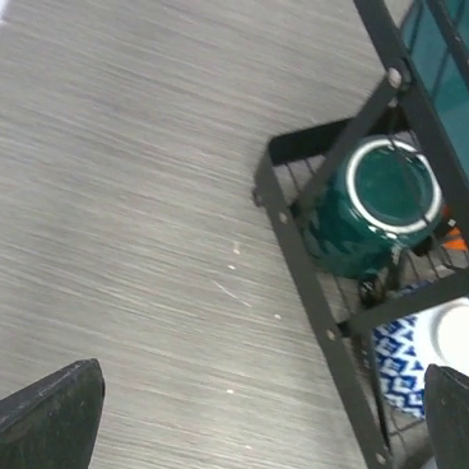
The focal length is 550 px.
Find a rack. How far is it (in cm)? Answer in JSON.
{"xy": [300, 149], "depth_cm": 44.4}
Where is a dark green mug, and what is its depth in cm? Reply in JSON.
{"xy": [374, 216], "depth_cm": 37.2}
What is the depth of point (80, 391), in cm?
13.2
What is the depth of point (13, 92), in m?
0.450
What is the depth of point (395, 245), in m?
0.377
